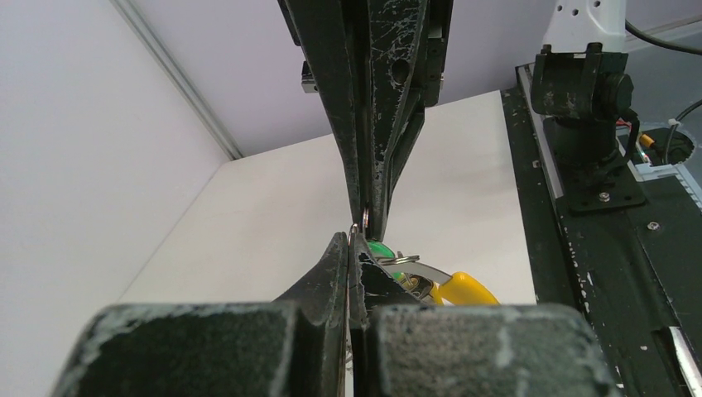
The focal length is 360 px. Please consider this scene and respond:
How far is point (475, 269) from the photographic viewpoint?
0.40 metres

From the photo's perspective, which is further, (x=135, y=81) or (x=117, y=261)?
(x=135, y=81)

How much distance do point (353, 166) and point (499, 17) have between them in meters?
0.64

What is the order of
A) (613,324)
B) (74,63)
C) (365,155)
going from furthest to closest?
(74,63) → (613,324) → (365,155)

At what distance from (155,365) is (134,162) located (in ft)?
2.74

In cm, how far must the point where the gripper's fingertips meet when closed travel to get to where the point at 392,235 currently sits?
35.4

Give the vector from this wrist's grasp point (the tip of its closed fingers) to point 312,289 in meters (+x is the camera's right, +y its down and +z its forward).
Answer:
(-0.008, 0.004, -0.061)

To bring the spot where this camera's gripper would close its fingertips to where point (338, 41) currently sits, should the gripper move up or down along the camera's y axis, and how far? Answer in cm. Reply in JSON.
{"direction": "up", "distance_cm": 7.6}

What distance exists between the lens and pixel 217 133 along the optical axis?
3.067 ft

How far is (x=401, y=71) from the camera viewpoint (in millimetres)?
139

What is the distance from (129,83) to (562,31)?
0.79 meters

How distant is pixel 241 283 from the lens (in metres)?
0.56

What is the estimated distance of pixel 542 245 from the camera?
397 mm

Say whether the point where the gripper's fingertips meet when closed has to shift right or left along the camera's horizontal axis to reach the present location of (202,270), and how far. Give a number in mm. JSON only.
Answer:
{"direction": "left", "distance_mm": 264}

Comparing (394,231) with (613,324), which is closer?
(613,324)

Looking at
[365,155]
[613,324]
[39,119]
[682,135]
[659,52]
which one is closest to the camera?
[365,155]

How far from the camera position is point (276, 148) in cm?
95.4

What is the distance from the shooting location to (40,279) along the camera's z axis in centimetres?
56.6

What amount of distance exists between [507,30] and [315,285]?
72.0cm

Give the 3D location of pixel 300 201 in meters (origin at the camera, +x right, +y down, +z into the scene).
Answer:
(-0.099, 0.000, 0.660)

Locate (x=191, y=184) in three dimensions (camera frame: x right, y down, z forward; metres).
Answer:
(-0.392, -0.040, 0.860)

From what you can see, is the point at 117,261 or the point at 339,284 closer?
the point at 339,284

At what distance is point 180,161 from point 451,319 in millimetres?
911

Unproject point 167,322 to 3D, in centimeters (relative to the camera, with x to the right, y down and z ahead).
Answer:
(-1.7, 1.1, 3.3)

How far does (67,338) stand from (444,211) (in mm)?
634

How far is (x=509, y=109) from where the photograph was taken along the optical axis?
60.8 centimetres

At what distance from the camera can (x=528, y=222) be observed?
1.399ft
